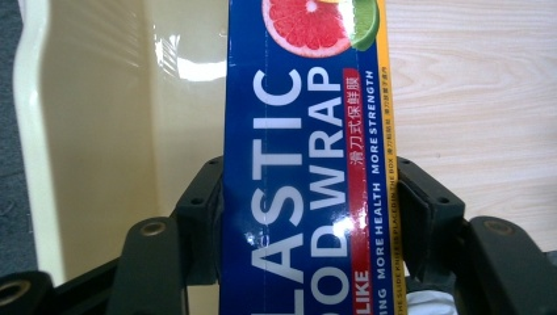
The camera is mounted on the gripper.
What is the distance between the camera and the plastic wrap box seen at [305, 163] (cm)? 8.5 cm, roughly.
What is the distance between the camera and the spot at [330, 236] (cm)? 8.2 cm, roughly.
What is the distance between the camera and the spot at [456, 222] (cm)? 7.2 cm, roughly.
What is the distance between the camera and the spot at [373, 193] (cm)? 8.4 cm, roughly.
